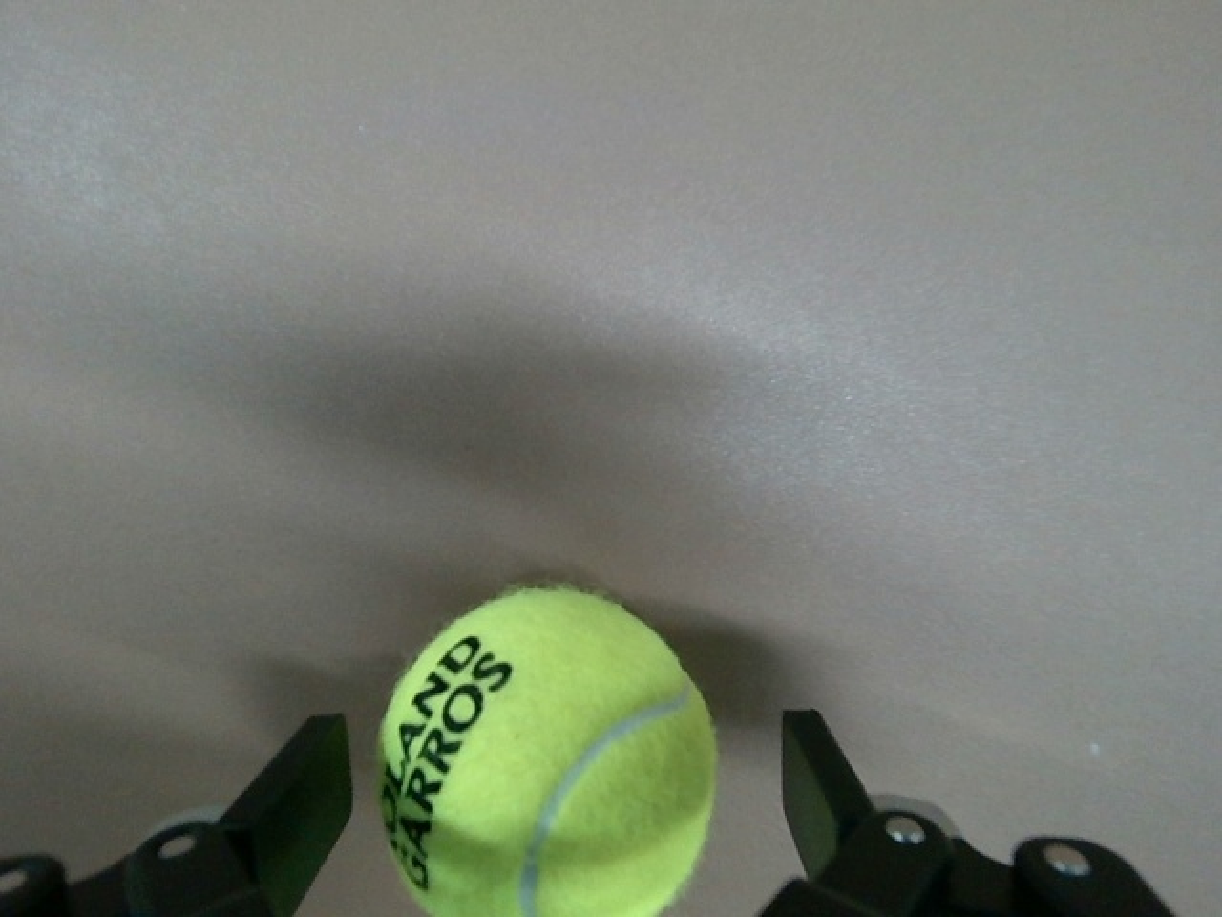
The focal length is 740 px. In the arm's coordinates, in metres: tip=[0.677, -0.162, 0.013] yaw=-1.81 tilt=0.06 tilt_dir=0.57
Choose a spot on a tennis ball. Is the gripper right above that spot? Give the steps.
Tennis ball: at (548, 749)
Going straight down, the gripper lands at: (567, 730)
Gap right in the picture ≈ 0.001 m
Gap up in the picture ≈ 0.015 m, after correcting for the viewing angle (in raw pixels, the point is below the landing spot)
Picture right, in the arm's axes = (cos(yaw), sin(yaw)) = (cos(-1.81), sin(-1.81)) = (-0.237, -0.972)
Picture up, in the arm's axes = (-sin(yaw), cos(yaw)) = (0.972, -0.237)
Move = gap right × picture right + gap up × picture up = 0.001 × (-0.237, -0.972) + 0.015 × (0.972, -0.237) = (0.014, -0.005) m
New position = tip + move = (0.677, -0.162) + (0.014, -0.005) = (0.691, -0.167) m
Distance to move = √(0.014² + (-0.005)²) = 0.015 m
Lined up (within 0.02 m)? 0.015 < 0.02, so yes
